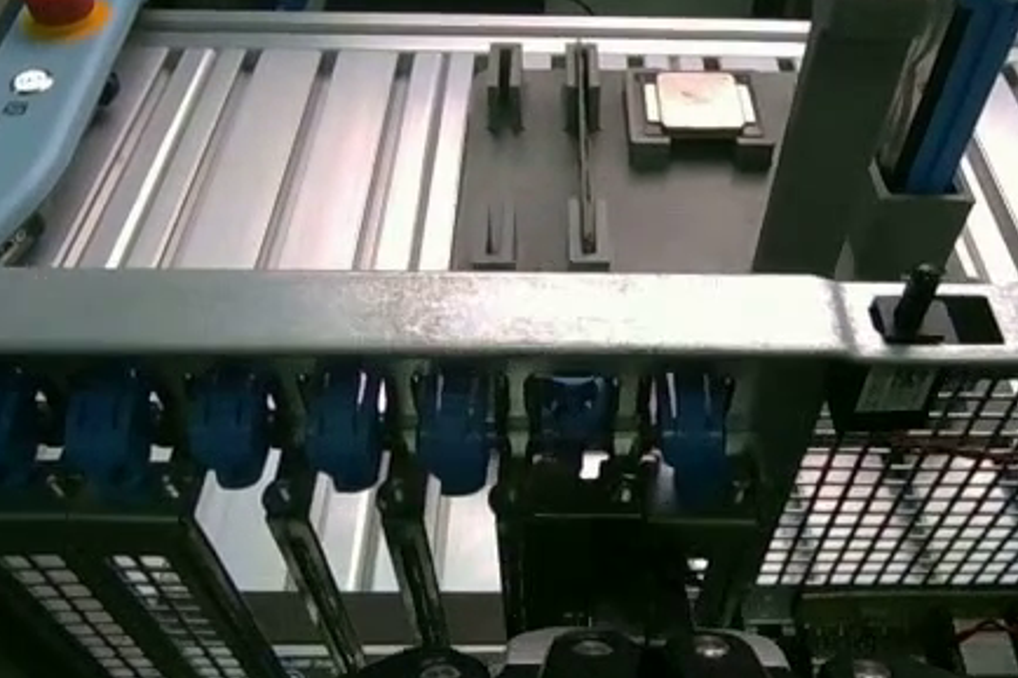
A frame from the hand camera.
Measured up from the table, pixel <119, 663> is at 6.4 cm.
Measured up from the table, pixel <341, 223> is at 0.0 cm.
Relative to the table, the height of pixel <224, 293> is 17.2 cm.
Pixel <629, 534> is 12.6 cm above the table.
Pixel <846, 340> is 17.2 cm above the table.
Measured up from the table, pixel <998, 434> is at 13.1 cm.
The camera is 27.9 cm above the table.
